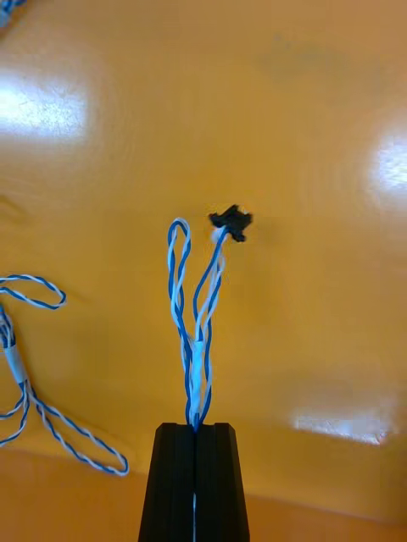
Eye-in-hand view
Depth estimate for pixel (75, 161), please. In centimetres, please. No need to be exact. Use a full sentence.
Relative to the camera, pixel (75, 161) sits at a depth of 14 centimetres.
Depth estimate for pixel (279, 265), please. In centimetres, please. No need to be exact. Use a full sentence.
Relative to the camera, pixel (279, 265) sits at a depth of 14 centimetres.
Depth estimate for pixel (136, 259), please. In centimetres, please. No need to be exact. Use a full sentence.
Relative to the camera, pixel (136, 259) sits at a depth of 15 centimetres.
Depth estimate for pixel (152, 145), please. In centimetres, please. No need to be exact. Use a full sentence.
Relative to the camera, pixel (152, 145) sits at a depth of 13 centimetres.
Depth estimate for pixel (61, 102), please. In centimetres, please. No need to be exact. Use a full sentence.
Relative to the camera, pixel (61, 102) sits at a depth of 13 centimetres.
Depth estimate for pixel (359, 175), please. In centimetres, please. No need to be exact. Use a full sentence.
Relative to the camera, pixel (359, 175) sits at a depth of 13 centimetres.
